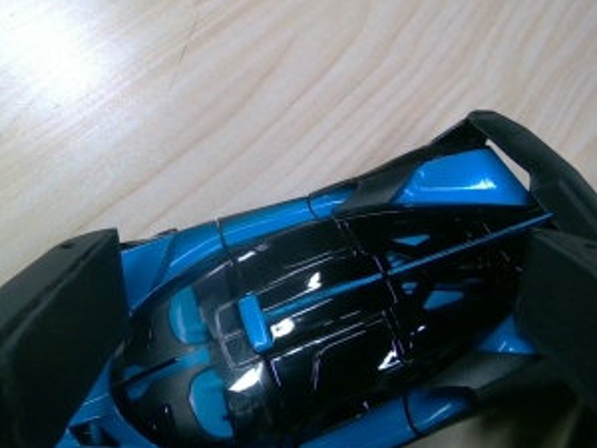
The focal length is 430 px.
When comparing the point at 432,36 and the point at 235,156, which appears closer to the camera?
the point at 235,156

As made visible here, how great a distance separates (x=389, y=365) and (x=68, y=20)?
0.606ft

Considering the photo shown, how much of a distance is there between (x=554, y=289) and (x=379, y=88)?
0.111m

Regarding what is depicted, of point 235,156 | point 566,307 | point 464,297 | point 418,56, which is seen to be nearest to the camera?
point 566,307

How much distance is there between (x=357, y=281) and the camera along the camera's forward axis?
91mm

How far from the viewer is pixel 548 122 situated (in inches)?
6.48

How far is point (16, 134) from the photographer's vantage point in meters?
0.146

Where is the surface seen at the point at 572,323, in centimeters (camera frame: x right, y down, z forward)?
(4.6, 1.7, 7.5)

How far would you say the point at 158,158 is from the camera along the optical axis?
14.5cm

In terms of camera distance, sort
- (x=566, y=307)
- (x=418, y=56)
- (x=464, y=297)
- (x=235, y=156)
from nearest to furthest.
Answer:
1. (x=566, y=307)
2. (x=464, y=297)
3. (x=235, y=156)
4. (x=418, y=56)

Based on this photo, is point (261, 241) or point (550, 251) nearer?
point (550, 251)

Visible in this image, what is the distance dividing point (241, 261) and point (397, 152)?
0.262ft

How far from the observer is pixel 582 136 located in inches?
6.39

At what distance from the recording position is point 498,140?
0.378 feet

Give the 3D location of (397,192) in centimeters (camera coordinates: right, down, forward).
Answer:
(2.5, -0.8, 11.2)

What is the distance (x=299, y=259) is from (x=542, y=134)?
11.9 centimetres

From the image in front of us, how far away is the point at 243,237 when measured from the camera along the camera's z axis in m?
0.106

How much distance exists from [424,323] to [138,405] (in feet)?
0.199

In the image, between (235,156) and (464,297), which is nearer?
(464,297)

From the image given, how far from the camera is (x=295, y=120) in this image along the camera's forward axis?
0.516 ft

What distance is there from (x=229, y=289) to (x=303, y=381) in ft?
0.080

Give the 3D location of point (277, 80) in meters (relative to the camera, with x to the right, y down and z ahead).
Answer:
(-0.008, -0.055, 0.167)

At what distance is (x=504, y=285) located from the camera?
3.93 inches
